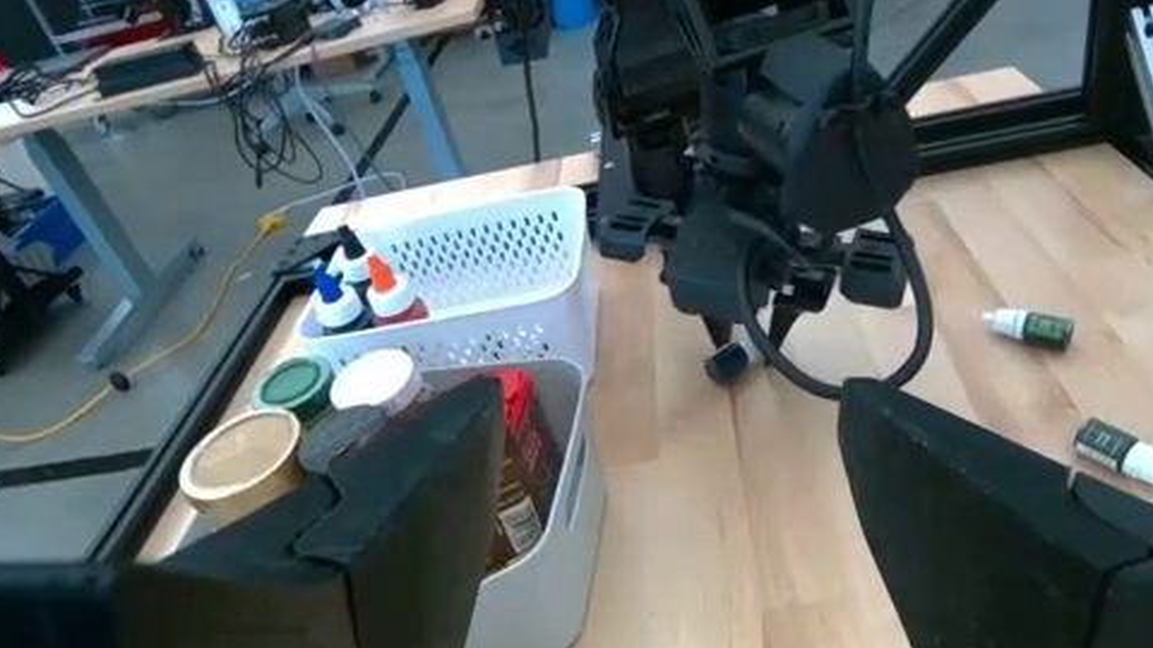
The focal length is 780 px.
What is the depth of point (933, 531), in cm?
8.2
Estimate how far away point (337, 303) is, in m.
0.51
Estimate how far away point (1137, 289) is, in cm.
48.5
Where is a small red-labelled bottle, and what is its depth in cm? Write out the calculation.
Pixel: (395, 301)
Opposite edges: (381, 257), (402, 320)
Apparent size = √((402 - 381)² + (320 - 257)²) = 66 px
Actual size ≈ 4.4 cm
Distance = focal length × actual size / apparent size = 780 × 4.4 / 66 = 52.0 cm
